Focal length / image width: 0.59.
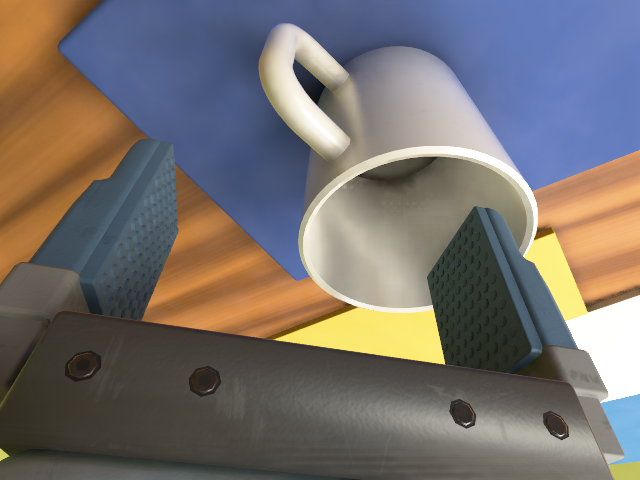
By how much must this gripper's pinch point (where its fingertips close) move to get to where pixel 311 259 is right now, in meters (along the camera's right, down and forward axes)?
(-0.003, 0.014, 0.017)

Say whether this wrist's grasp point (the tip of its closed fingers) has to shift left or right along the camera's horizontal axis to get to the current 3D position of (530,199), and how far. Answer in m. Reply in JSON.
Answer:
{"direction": "right", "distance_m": 0.067}

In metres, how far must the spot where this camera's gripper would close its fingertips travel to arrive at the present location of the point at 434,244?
0.08

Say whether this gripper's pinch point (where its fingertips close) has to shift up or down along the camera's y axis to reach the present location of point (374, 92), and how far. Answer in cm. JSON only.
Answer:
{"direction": "up", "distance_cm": 4.9}

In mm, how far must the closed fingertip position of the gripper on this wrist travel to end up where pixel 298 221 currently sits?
131

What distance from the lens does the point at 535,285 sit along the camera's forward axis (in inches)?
4.03

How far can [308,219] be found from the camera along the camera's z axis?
13.1cm

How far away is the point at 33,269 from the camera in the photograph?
7.2 cm

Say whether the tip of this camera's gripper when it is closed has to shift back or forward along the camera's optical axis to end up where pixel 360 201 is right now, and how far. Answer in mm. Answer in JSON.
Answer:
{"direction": "forward", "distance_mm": 81}

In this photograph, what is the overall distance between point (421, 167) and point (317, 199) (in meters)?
0.12

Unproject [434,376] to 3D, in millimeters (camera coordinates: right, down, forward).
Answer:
(21, 25, 69)

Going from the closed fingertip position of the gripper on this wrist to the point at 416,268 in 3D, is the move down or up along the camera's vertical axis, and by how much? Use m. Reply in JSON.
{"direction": "down", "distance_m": 0.020}

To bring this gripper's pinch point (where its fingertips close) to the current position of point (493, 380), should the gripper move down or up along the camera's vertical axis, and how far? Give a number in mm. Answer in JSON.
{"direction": "down", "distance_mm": 33}

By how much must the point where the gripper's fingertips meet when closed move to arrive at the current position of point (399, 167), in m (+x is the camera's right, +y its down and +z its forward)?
(0.046, -0.035, 0.090)

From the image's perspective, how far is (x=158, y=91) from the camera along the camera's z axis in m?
0.20

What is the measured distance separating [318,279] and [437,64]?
10.7 cm

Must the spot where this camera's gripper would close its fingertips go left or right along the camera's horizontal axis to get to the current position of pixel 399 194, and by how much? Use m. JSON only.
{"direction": "right", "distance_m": 0.045}

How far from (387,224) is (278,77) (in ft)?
0.35

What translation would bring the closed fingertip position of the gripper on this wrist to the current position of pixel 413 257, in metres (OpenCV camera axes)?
(0.046, 0.015, 0.054)

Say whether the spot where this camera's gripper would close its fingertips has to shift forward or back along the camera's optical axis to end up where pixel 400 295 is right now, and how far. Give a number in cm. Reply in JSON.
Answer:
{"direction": "forward", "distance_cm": 4.1}
